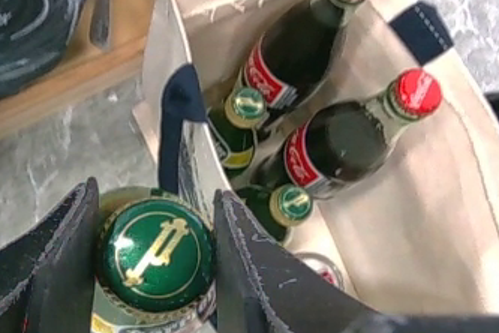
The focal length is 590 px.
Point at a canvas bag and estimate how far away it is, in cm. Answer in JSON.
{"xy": [427, 239], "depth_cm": 45.1}
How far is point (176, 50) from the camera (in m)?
0.378
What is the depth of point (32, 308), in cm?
7.4
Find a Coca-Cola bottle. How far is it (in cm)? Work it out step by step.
Pixel: (346, 141)
Edge pixels: (330, 106), (368, 174)
Apparent size = sqrt((368 - 330)^2 + (174 - 106)^2) = 78 px
Physical size ≈ 5.4 cm
Depth = focal length * physical size / apparent size = 590 * 5.4 / 78 = 40.8 cm
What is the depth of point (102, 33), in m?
0.579
